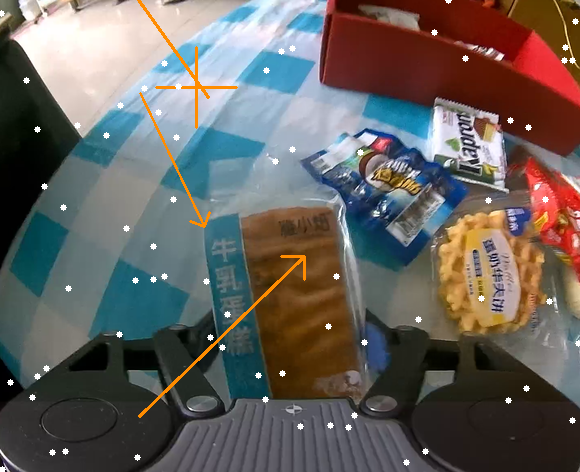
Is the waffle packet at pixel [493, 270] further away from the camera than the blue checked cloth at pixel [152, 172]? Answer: no
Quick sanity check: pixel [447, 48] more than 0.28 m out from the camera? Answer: no
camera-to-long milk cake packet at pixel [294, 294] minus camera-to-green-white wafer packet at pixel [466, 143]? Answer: -0.060 m.
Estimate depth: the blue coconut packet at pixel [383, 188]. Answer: Around 0.171 m.
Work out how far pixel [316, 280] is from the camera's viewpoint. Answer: Estimated at 0.128 m.
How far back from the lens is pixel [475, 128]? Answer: It's about 0.191 m away.
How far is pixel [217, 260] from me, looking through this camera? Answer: It's roughly 0.127 m from the lens.
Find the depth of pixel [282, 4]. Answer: It's about 0.306 m away.
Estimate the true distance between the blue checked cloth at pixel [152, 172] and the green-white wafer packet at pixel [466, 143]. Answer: My estimate is 0.224 m.
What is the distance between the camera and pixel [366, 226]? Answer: 0.168 m or so.
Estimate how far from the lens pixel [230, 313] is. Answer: 0.122 m or so.
